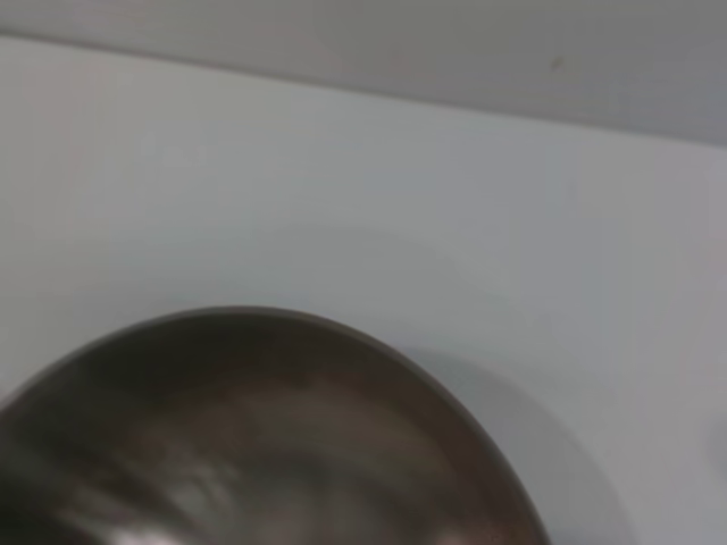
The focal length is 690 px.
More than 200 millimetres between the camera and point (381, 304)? Yes.
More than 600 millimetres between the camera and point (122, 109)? No.
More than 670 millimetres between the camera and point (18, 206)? No.
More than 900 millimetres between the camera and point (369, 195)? No.
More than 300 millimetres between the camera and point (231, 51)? Yes.
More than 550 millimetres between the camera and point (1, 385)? No.
